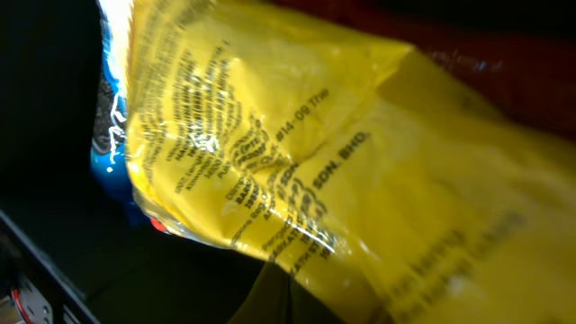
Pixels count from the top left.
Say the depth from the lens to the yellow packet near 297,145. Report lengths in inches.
Close to 3.0 in.

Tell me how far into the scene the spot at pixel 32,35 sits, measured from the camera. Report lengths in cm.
I'd say 11.2 cm.

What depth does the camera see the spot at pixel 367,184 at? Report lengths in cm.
Somewhere near 6.7 cm.

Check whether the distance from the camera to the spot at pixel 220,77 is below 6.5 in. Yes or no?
Yes

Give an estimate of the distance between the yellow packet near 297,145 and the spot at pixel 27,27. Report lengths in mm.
It comes to 116 mm.

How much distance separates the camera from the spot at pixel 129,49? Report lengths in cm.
The spot at pixel 129,49 sits about 10.6 cm away.

